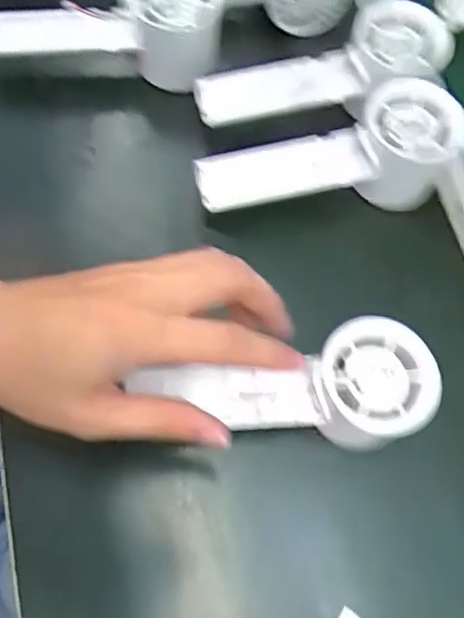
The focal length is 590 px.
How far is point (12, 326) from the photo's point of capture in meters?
0.244

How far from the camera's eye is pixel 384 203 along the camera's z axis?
1.300ft

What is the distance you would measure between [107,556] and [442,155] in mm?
323

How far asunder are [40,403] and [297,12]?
34.1 centimetres

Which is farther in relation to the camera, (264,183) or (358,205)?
(358,205)

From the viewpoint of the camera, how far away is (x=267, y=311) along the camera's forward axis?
0.880ft

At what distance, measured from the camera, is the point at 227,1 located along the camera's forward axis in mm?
425

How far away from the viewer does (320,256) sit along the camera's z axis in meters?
0.405

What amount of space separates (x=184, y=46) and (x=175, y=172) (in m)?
0.091

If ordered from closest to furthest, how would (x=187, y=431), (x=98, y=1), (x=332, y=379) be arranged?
(x=187, y=431) → (x=332, y=379) → (x=98, y=1)

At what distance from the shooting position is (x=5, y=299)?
249mm

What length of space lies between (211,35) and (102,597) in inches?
14.45

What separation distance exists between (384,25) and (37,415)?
12.88 inches

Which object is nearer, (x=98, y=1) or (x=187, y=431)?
(x=187, y=431)

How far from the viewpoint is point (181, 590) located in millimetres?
362

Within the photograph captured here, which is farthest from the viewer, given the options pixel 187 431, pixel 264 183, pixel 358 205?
pixel 358 205

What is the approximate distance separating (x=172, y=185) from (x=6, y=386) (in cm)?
24.5

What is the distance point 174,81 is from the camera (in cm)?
41.4

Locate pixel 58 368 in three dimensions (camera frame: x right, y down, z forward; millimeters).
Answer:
(-72, 25, 241)

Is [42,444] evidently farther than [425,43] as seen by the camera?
No

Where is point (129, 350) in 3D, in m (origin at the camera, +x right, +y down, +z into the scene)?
(-0.043, 0.017, 0.241)

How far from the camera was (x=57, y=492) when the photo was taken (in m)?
0.367

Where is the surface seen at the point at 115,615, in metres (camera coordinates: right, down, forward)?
(-0.074, 0.194, 0.359)
